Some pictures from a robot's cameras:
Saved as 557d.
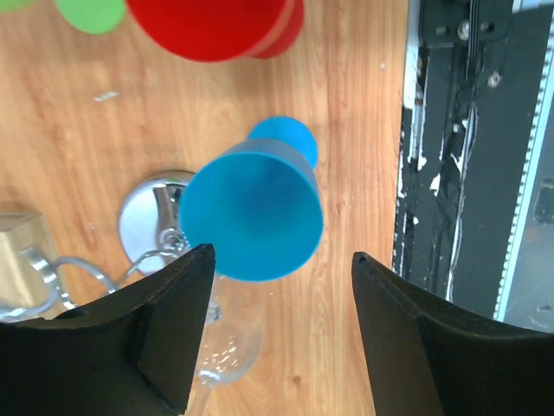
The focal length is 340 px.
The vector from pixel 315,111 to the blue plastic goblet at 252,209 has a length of 13.3 cm.
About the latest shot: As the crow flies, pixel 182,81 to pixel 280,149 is 18.5 cm.
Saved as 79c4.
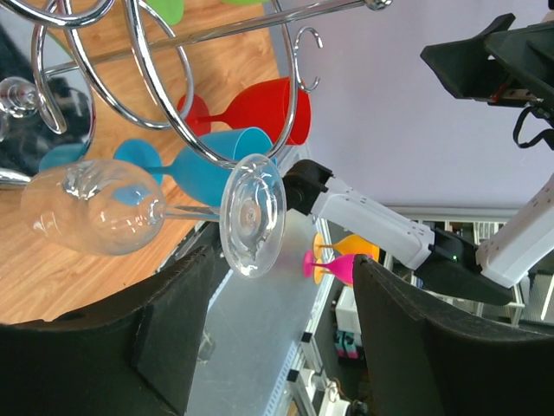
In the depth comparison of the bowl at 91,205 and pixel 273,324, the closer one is the bowl at 91,205.
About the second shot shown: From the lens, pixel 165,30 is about 41.8 cm away.
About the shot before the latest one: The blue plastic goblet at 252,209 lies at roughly 25.1 cm from the camera.
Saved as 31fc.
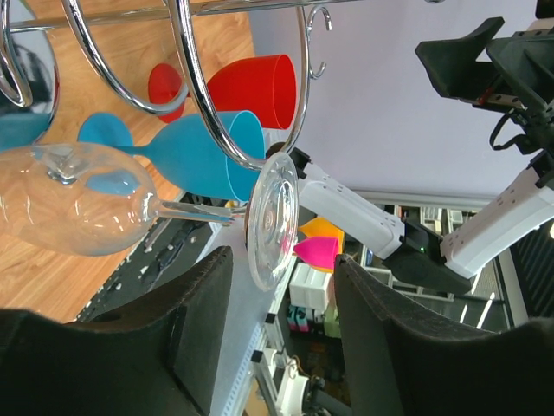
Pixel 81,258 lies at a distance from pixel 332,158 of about 65.9 cm.
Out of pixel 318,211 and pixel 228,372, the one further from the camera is pixel 228,372.
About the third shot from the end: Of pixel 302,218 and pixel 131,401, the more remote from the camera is pixel 302,218.
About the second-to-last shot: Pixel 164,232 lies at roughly 44.6 cm from the camera.
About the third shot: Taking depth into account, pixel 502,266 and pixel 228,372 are 419.3 cm apart.
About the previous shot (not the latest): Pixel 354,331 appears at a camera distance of 339.0 cm.
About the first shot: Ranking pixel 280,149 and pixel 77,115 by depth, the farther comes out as pixel 77,115.
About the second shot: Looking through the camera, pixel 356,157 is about 85.6 cm away.
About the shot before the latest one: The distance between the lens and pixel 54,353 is 4.9 cm.
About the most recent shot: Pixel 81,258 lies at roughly 34.0 cm from the camera.
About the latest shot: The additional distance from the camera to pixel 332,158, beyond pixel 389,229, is 34.1 cm.
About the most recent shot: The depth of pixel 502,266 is 390.1 cm.
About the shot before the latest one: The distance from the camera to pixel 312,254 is 93.7 cm.
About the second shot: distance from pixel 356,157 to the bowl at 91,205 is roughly 72.9 cm
